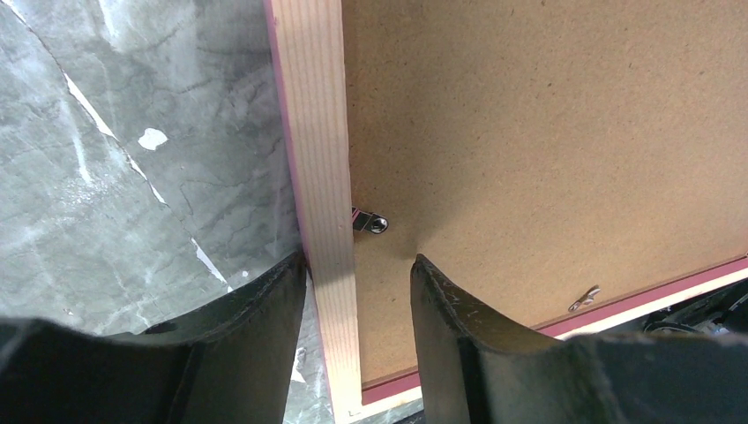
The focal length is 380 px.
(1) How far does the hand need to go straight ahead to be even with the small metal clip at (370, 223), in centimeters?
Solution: 0.6
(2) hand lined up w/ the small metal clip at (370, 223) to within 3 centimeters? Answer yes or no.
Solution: yes
